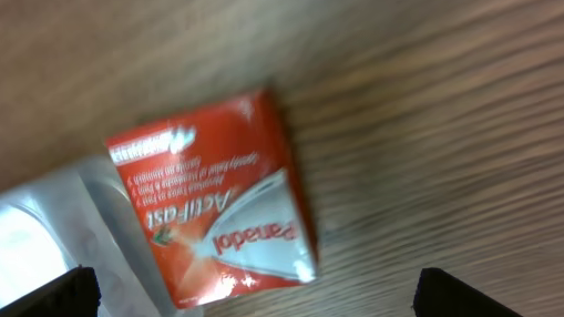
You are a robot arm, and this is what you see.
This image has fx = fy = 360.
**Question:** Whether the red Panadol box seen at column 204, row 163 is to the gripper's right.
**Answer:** No.

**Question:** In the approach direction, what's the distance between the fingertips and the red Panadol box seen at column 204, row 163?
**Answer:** 2.1 inches.

